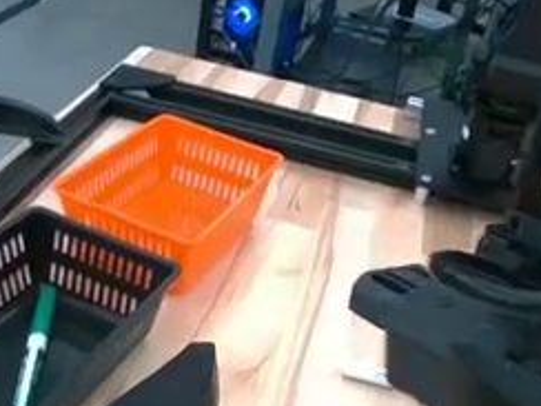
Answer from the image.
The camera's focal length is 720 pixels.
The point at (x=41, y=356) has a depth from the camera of 41.9 cm.
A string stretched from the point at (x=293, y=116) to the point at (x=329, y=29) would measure 216.8 cm.
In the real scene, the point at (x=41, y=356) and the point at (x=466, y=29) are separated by 282.1 cm, point to point.
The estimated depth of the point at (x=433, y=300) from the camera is 28.1 cm.
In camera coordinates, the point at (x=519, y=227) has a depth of 28.9 cm.
